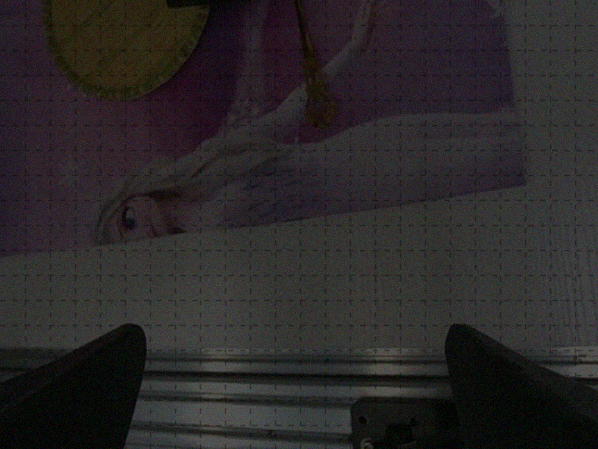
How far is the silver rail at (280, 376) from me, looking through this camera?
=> Around 42.1 centimetres.
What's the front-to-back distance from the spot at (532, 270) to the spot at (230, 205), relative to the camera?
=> Around 7.8 centimetres.
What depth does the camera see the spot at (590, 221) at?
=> Around 34.5 centimetres.
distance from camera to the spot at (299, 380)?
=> Around 41.6 centimetres.
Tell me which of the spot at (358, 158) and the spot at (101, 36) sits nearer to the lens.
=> The spot at (358, 158).
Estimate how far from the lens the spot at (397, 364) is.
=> Around 38.8 centimetres.
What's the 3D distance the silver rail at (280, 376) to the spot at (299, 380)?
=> Around 1.6 centimetres.
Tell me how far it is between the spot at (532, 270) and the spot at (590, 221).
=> Around 5.0 centimetres.
